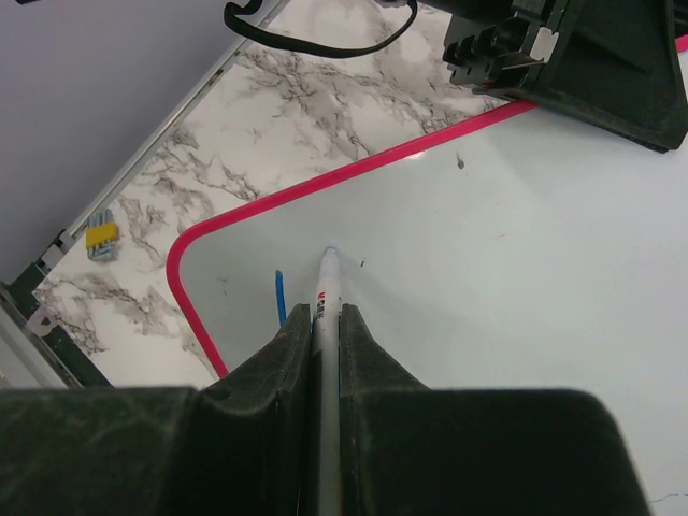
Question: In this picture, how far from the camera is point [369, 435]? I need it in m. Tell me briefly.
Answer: The depth is 0.032 metres.

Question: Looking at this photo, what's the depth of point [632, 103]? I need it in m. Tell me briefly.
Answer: It's about 0.166 metres away.

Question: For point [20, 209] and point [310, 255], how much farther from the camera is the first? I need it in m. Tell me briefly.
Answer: 0.246 metres, approximately.

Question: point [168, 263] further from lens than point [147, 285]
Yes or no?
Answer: No

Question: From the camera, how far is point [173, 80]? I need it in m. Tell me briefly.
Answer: I'd say 0.481 metres.

